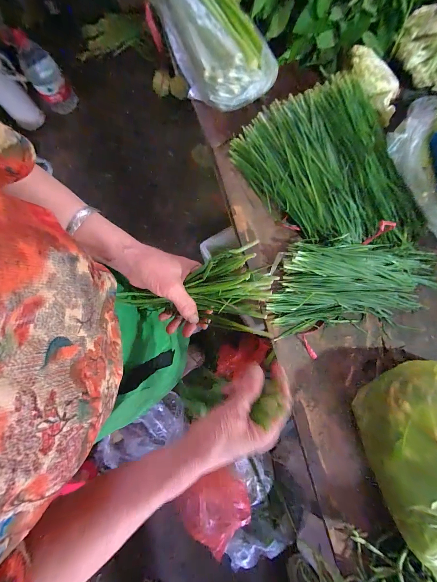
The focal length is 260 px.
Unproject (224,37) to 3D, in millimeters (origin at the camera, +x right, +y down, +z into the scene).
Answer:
(12, -435, 451)

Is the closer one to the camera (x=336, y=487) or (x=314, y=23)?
(x=336, y=487)

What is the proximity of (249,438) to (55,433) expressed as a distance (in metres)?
0.18

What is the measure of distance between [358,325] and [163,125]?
23.19 inches

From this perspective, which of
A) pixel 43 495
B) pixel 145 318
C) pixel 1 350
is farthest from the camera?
pixel 145 318

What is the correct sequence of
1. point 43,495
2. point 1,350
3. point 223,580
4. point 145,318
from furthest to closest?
point 223,580
point 145,318
point 43,495
point 1,350

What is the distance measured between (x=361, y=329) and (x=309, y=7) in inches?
24.68

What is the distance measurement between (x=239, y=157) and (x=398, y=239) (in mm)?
354

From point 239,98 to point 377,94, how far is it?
10.90 inches

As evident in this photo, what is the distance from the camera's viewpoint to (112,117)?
614 mm

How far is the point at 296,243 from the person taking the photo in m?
0.49

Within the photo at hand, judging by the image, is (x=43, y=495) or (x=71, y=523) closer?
(x=43, y=495)

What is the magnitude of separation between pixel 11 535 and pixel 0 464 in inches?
3.02

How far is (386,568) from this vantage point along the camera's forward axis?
0.40 m

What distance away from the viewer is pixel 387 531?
413 millimetres

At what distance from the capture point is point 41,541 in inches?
9.85

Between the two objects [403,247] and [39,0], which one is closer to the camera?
[403,247]

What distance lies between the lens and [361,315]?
48.0 cm

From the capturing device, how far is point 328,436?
0.46 m

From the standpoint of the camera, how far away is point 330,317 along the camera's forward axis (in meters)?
0.47

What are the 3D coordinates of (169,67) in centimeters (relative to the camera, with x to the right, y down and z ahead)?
(-10.5, -48.8, 57.6)

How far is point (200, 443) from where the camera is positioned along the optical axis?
0.872 ft

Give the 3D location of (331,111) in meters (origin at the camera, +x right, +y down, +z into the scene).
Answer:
(0.212, -0.332, 0.476)
